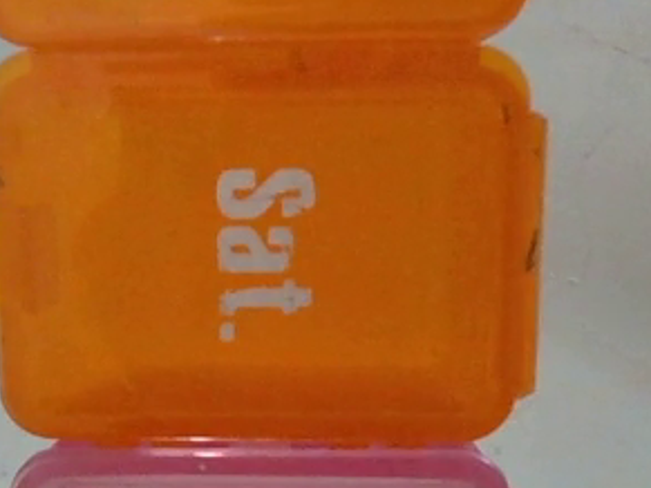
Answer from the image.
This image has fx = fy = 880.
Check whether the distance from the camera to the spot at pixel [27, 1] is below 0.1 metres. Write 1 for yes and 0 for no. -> 1
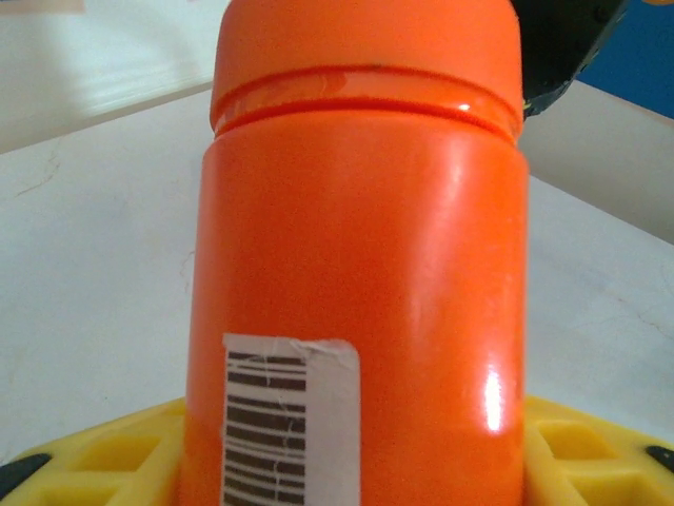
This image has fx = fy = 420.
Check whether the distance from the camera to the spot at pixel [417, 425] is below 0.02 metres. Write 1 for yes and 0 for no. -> 0
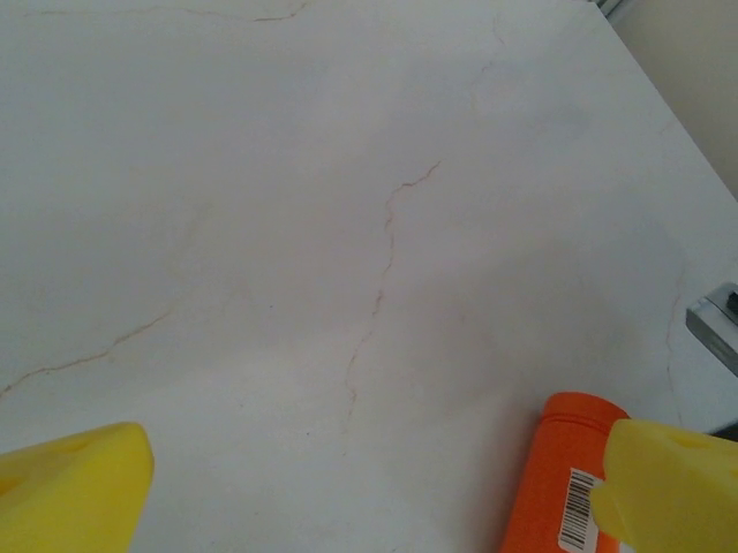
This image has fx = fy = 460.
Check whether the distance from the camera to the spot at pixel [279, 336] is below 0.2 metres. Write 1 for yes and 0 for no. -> 0
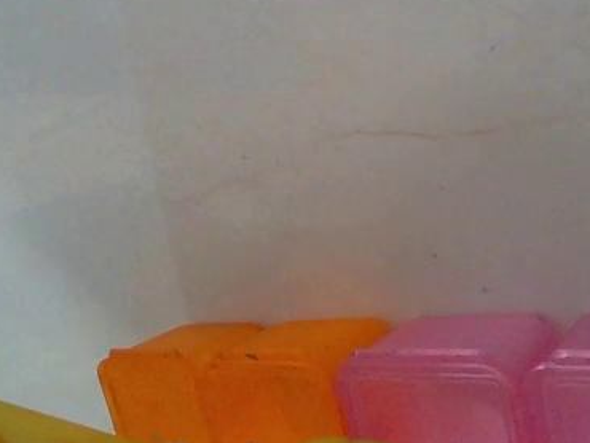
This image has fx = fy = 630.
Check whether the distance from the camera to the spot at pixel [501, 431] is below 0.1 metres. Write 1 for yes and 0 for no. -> 1
